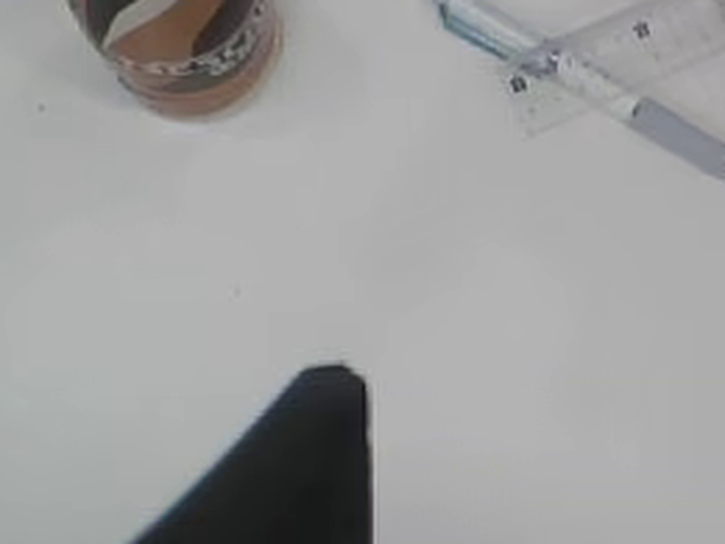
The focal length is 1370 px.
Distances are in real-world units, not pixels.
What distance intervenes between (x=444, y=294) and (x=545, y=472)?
0.07 metres

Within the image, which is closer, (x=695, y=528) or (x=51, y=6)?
(x=695, y=528)

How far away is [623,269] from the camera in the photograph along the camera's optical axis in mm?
474

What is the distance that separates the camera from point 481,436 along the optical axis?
0.47 metres

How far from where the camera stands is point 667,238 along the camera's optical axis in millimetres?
475

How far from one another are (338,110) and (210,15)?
0.297 feet

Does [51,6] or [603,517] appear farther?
[51,6]

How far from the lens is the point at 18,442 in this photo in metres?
0.48

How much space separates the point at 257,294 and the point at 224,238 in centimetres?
2.3

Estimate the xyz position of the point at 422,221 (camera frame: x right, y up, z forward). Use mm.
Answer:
(21, 17, 481)

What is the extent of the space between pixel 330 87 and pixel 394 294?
7.7 cm

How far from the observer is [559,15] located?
19.28 inches

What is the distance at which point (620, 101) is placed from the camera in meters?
0.48

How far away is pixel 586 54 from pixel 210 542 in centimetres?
41.4

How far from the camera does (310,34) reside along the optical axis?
0.49m

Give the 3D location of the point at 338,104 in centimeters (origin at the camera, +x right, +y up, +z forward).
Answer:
(-0.9, 5.9, 48.9)

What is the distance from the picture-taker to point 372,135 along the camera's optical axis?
48.6 centimetres

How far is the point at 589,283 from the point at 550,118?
61 millimetres

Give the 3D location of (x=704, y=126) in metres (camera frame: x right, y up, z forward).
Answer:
(0.122, 0.051, 0.481)

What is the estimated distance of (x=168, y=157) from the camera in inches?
19.23
